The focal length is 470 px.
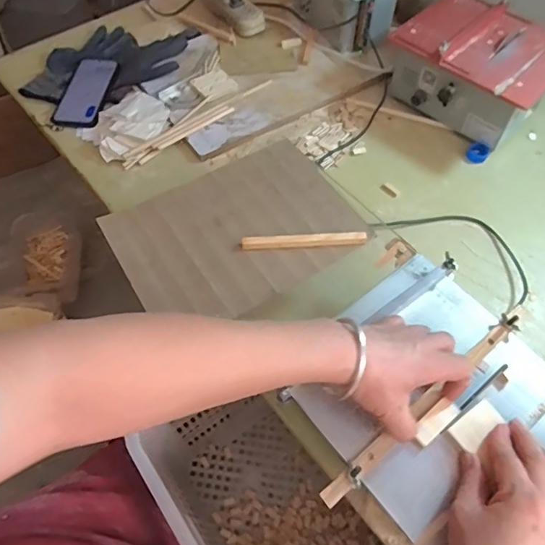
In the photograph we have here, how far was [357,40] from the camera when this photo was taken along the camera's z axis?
2.797 ft

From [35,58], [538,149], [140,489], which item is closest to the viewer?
[140,489]

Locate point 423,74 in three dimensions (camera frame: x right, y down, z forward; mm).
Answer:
(244, -321, 752)

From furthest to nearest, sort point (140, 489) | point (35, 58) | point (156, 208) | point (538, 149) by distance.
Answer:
point (35, 58), point (538, 149), point (140, 489), point (156, 208)

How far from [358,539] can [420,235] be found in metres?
0.531

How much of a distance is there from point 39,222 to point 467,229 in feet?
4.040

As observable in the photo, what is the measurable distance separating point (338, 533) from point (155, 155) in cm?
71.6

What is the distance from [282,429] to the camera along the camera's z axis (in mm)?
931

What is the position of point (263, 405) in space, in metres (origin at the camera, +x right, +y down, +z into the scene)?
(-0.018, 0.267, 0.957)

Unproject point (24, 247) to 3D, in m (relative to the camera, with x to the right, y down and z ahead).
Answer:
(-0.733, -0.075, 1.424)

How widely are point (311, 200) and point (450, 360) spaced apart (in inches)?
10.38

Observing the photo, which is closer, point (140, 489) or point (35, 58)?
point (140, 489)

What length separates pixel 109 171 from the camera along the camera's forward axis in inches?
29.26

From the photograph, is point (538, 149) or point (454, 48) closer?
point (454, 48)

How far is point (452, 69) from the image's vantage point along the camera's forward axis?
2.229 ft

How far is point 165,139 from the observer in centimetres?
76.3

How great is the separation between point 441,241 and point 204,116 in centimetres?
43.0

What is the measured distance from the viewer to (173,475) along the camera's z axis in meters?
0.886

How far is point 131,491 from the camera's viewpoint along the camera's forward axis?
643 mm

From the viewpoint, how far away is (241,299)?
525mm

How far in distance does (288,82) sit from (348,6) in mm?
161

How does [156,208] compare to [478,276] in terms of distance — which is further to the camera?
[478,276]

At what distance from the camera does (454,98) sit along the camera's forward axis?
0.741 metres
